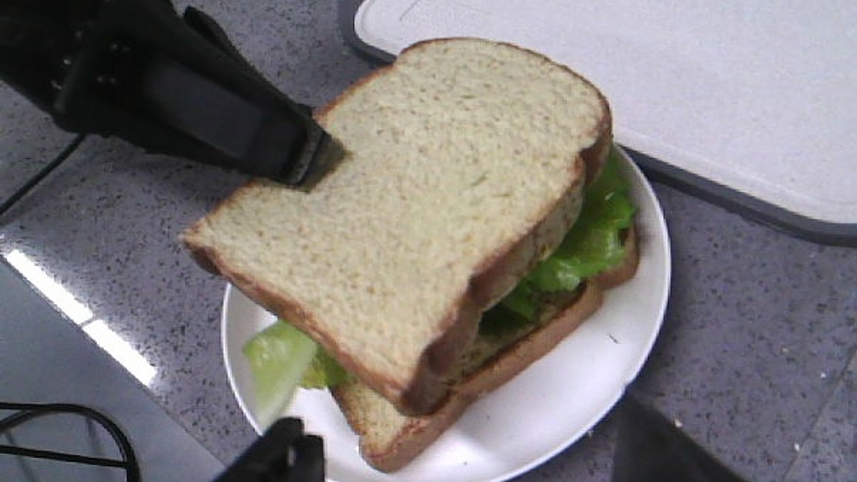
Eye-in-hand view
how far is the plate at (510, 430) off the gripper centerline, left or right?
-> 0.018m to the right
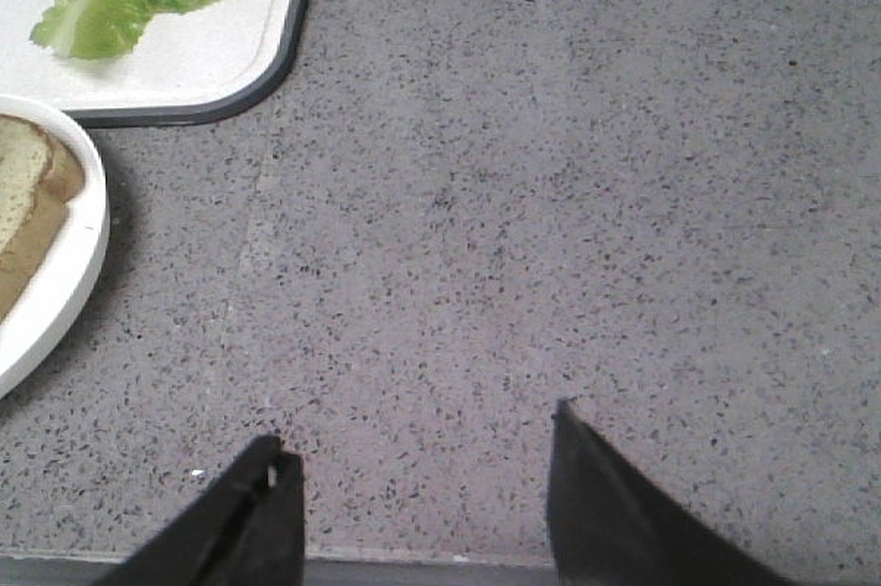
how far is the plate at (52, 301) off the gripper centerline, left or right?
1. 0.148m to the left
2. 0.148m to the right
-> 1
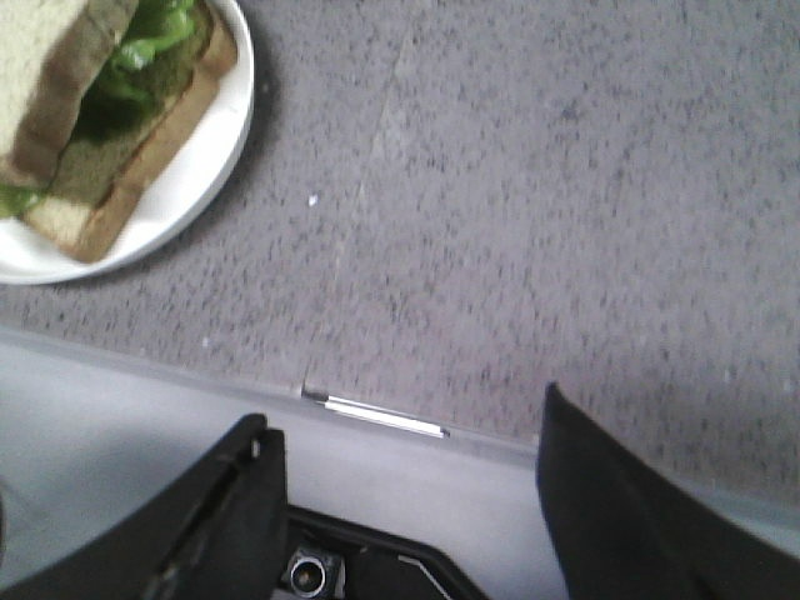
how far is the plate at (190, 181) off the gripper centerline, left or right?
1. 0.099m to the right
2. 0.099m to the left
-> 2
